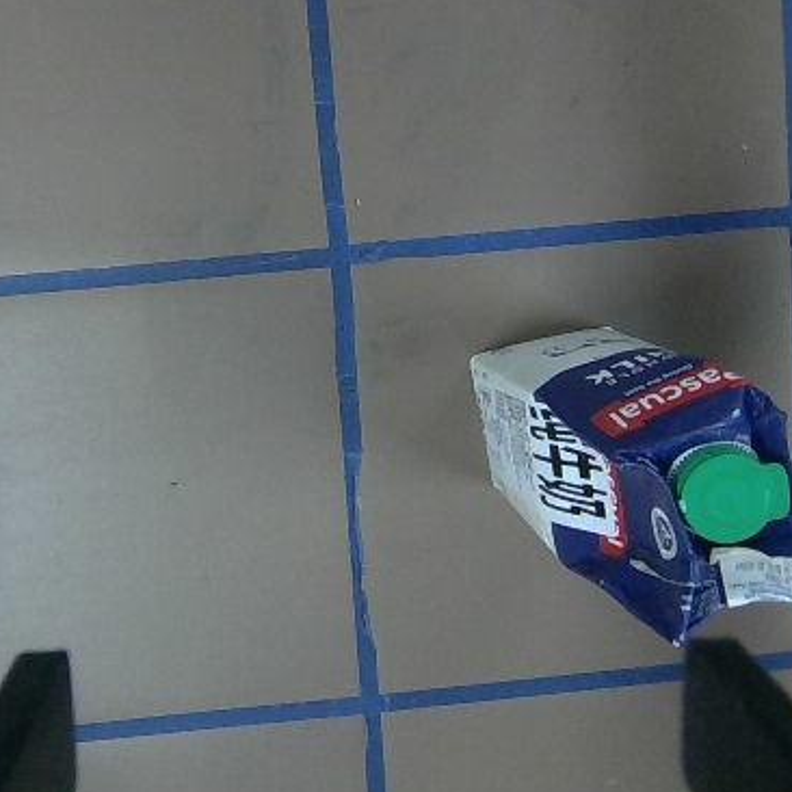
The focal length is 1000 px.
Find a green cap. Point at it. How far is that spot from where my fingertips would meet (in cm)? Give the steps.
Where the fingertips would meet: pixel (372, 672), depth: about 16.0 cm
Green cap: pixel (732, 492), depth: about 32.7 cm
Forward = object depth - fingertip depth = 32.7 - 16.0 = 16.7 cm
Right of the fingertips: about 12.9 cm
Down from the fingertips: about 0.4 cm
Straight-line distance = sqrt(forward^2 + right^2 + down^2) = sqrt(16.7^2 + 12.9^2 + 0.4^2) = 21.1 cm
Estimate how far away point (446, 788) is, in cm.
53.9
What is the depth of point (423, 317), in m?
0.511
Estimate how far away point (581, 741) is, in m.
0.540
